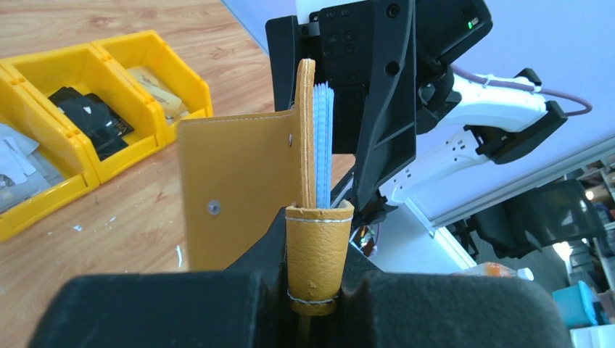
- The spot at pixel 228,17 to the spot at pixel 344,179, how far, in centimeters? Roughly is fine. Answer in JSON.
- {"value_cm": 54}
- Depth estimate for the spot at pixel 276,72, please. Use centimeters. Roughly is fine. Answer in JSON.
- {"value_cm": 20}
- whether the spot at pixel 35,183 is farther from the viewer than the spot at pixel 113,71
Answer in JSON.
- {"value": false}
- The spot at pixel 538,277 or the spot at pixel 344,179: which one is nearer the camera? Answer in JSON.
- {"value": "spot at pixel 344,179"}
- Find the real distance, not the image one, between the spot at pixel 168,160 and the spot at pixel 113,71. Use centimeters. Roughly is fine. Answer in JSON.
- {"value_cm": 16}
